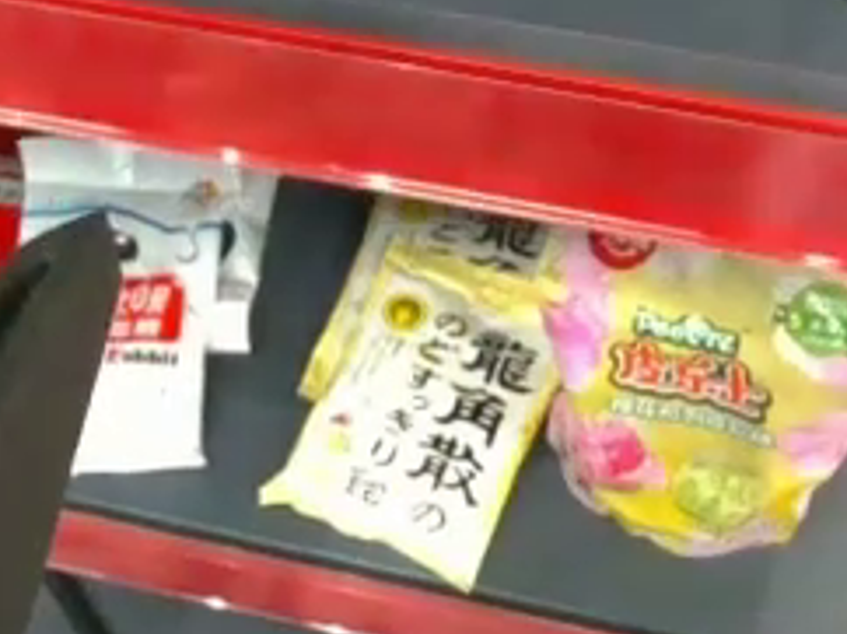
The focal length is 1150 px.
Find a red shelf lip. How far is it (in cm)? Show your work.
Pixel: (582, 148)
Edges: (301, 172), (324, 34)
Size in pixels = √((324 − 301)² + (172 − 34)²) = 140 px
Actual size ≈ 3.8 cm
Distance from the camera = focal length × actual size / size in pixels = 1150 × 3.8 / 140 = 31.2 cm
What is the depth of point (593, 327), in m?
0.564
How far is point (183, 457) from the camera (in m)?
0.669
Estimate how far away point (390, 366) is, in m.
0.679
